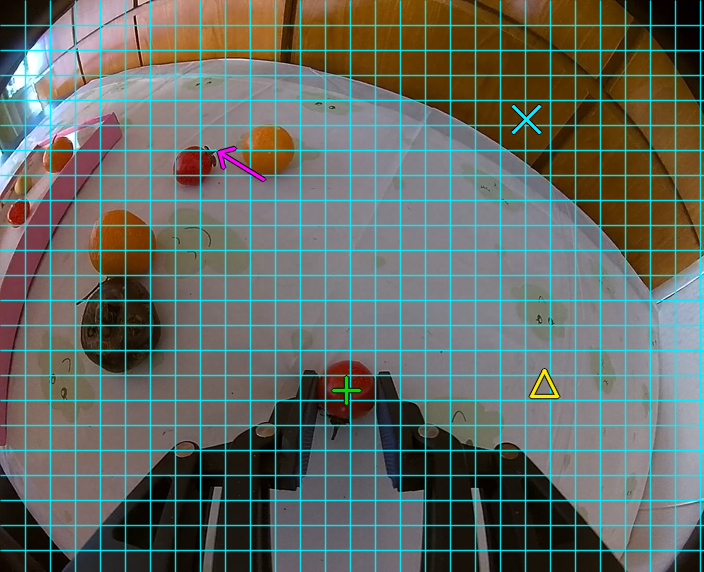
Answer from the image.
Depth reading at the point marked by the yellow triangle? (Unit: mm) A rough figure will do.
around 145 millimeters

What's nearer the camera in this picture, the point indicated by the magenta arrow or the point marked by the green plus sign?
the point marked by the green plus sign

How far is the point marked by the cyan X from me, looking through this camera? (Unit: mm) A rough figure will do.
around 215 millimeters

